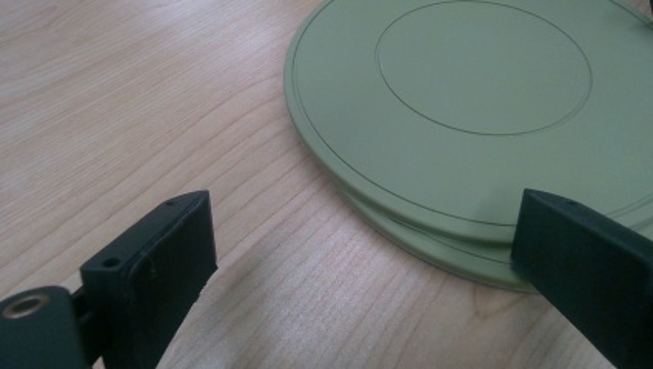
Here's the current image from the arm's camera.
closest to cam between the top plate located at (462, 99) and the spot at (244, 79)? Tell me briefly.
The top plate located at (462, 99) is closer to the camera.
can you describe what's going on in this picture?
two flat, round green pieces that look like plates or lids are stacked on a light wood-grain surface. the dark jaws of a gripper are open in the foreground, with the right one overlapping the edge of the stack.
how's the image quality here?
a bit soft and grainy
